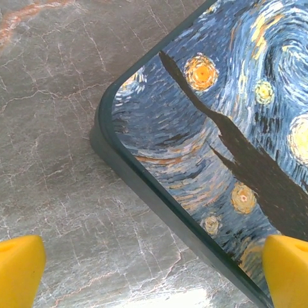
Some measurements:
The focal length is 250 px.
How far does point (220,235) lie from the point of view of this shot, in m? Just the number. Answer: 0.088
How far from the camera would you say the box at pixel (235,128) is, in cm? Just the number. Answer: 9.2
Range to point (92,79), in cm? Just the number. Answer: 15.0
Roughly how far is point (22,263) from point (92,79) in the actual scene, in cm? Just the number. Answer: 10.6
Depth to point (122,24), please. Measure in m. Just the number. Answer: 0.157
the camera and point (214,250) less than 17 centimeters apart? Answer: yes
